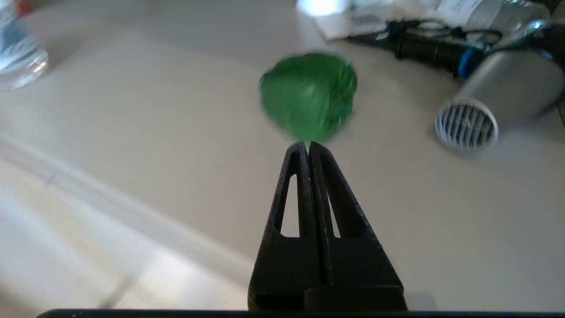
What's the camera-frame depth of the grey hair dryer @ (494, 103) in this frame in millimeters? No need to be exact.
212 mm.
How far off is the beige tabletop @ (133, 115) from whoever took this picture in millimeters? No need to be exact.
289 mm.
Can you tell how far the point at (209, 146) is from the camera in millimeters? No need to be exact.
257 mm.
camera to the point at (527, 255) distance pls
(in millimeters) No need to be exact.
181 mm.
